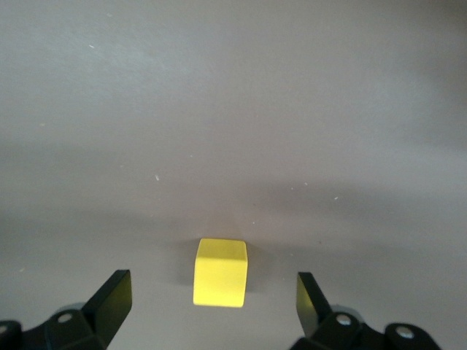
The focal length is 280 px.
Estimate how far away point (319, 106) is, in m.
0.28
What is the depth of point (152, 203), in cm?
30.4
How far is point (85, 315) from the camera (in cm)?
11.2
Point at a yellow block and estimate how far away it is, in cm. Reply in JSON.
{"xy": [221, 264], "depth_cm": 26.0}
